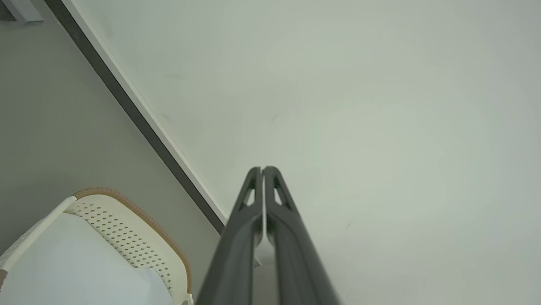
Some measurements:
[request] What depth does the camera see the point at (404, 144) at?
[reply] 24.4 inches
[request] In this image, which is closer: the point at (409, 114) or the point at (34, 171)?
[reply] the point at (34, 171)
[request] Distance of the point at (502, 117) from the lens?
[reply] 22.1 inches
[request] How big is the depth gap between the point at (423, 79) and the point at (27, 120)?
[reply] 4.8 inches
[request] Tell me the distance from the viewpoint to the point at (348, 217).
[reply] 29.8 inches
